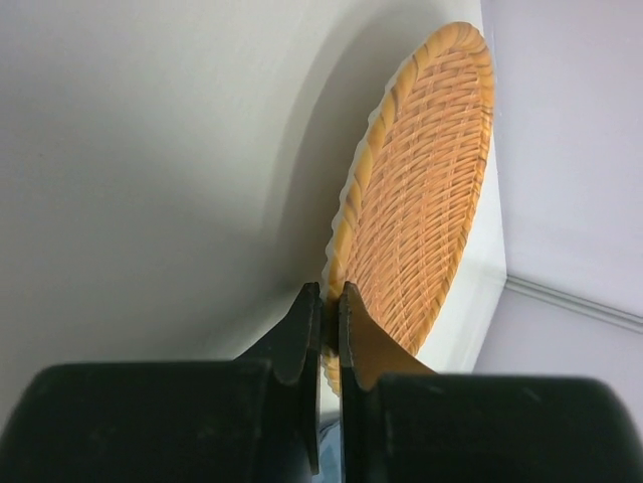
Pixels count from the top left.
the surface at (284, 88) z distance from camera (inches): 4
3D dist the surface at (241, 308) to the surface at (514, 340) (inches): 38
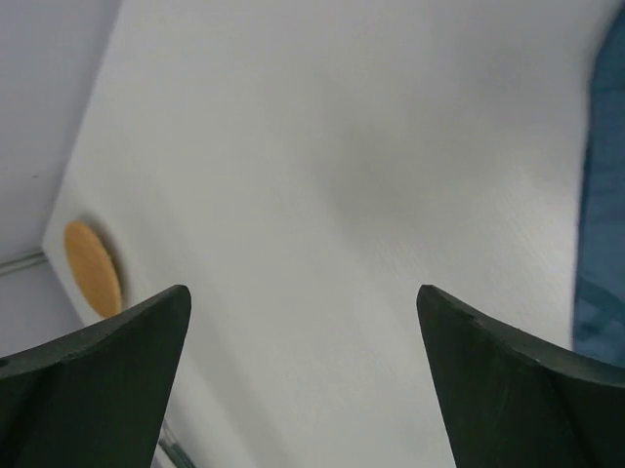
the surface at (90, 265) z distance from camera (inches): 26
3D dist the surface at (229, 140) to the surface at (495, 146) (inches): 9
